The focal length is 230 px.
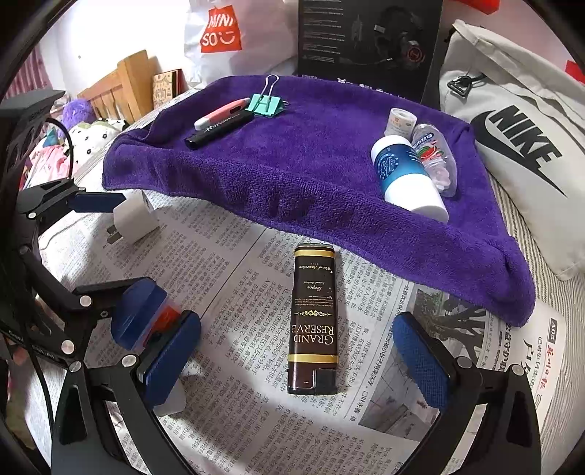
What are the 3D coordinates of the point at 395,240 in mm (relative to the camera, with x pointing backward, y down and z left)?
(-109, -4, -51)

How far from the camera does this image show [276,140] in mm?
193

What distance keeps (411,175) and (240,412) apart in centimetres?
15.7

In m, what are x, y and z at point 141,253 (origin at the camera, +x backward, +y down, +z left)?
(-0.133, 0.004, 0.112)

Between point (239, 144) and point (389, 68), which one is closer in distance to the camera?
point (239, 144)

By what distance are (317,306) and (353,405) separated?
53mm

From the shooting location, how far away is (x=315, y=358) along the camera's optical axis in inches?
3.60

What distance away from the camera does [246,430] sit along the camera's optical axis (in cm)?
7.8

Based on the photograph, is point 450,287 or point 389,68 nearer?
point 450,287

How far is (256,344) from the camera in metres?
0.104

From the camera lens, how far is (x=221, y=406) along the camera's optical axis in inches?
3.31

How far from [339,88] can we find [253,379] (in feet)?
0.981

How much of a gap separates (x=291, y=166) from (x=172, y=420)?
0.618 ft

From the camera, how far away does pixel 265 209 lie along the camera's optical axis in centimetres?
13.3

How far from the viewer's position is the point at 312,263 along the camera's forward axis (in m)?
0.118

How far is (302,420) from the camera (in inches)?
3.24

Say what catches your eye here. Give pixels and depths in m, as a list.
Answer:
- dark lighter (313, 322): 0.101 m

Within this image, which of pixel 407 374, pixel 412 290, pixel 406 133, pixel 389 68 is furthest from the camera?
pixel 389 68
